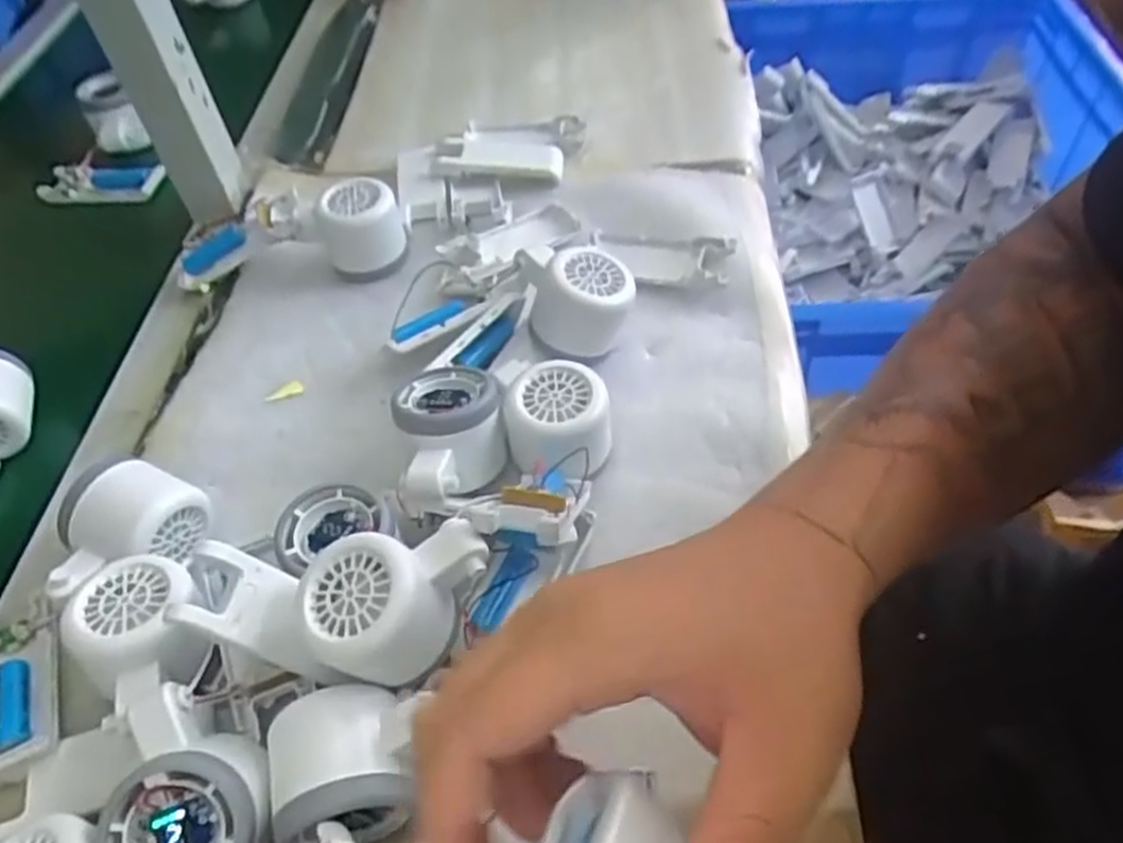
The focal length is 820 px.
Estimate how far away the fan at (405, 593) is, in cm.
36.3
